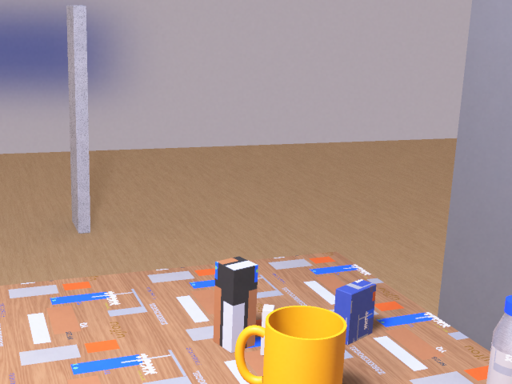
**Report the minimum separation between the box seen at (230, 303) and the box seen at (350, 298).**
10.2 cm

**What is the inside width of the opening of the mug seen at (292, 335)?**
7.6 cm

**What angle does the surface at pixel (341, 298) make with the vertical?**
0 deg

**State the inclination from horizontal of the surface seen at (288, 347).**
90 deg

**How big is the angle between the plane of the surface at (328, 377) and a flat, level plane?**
90 deg

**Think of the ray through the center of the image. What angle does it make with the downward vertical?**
76 deg

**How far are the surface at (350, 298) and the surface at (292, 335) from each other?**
13.5 cm

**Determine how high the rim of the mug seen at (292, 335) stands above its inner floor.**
9.3 cm

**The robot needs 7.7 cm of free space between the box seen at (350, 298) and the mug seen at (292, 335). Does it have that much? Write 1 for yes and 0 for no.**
1

